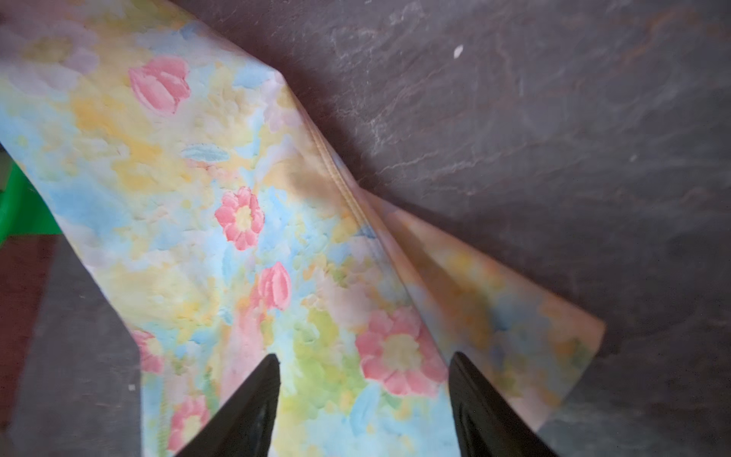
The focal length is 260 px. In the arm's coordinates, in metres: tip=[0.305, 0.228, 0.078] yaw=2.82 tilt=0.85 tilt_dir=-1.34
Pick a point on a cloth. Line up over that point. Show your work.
Cloth: at (242, 256)
Going straight down, the gripper lands at: (404, 343)
Gap right in the image ~ -0.128 m
Gap up in the image ~ 0.050 m
Image right, in the arm's axes = (cos(yaw), sin(yaw)) = (cos(2.82), sin(2.82)) = (-0.949, 0.316)
Image up, in the arm's axes = (-sin(yaw), cos(yaw)) = (-0.316, -0.949)
Move = gap right * image right + gap up * image up = -0.128 * (-0.949, 0.316) + 0.050 * (-0.316, -0.949) = (0.106, -0.088) m
Target = tip + move = (0.305, 0.228) + (0.106, -0.088) = (0.411, 0.140) m
Length of the move = sqrt(0.106**2 + (-0.088)**2) = 0.138 m
Lined up already (within 0.02 m)? 0.138 >= 0.02, so no
